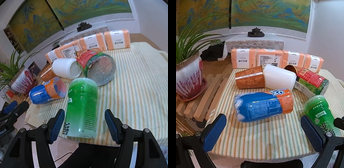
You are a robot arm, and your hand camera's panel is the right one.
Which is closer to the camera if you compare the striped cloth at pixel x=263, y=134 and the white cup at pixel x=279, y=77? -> The striped cloth.
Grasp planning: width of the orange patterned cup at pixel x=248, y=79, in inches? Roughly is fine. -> 3 in.
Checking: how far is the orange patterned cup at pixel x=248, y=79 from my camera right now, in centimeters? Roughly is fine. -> 26 cm.
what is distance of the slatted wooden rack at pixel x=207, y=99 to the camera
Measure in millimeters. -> 280 mm.
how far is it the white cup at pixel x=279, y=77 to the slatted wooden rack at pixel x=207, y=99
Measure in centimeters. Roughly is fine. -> 26 cm.
